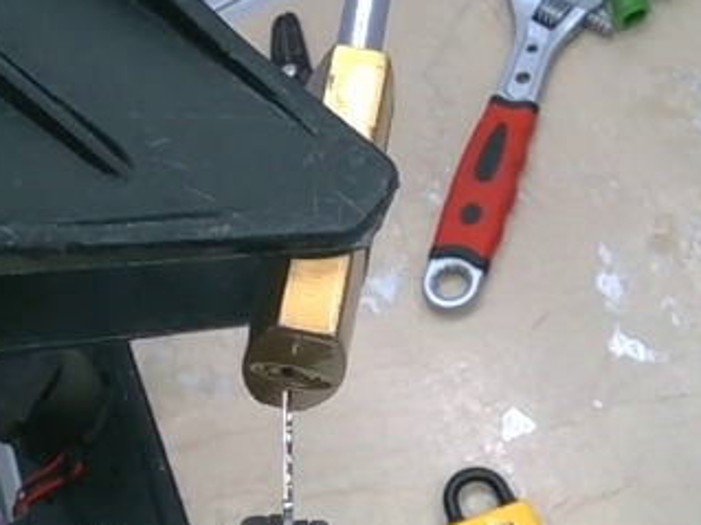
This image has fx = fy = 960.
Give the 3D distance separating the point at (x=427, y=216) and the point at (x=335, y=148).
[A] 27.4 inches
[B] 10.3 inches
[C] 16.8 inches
C
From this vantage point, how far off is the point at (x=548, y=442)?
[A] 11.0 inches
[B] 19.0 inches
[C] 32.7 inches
B
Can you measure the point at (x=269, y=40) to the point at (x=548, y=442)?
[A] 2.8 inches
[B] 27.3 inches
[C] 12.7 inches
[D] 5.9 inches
C
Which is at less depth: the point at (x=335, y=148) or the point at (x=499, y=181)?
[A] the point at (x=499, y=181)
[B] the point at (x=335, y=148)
B
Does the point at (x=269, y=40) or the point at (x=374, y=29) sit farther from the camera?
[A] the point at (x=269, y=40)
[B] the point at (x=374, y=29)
A
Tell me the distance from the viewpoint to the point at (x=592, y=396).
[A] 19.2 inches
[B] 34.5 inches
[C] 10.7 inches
A
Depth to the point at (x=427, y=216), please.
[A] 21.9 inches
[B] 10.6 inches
A
